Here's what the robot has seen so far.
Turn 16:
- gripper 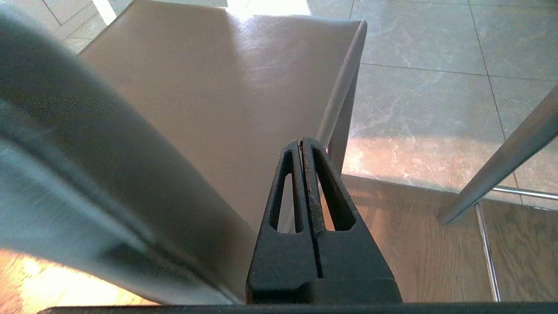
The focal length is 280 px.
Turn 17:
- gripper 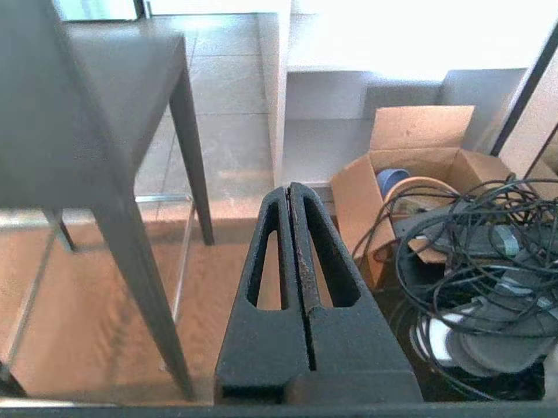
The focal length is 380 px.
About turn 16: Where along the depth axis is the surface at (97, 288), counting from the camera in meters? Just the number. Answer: 0.758
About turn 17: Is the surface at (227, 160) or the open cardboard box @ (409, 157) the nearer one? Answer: open cardboard box @ (409, 157)
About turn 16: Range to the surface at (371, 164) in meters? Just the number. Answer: 0.953
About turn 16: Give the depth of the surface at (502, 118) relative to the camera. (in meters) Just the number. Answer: 1.032
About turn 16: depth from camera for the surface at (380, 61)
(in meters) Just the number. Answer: 1.278
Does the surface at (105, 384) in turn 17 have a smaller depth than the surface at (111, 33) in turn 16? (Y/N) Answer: N
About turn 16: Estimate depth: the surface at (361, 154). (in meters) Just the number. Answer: 0.978
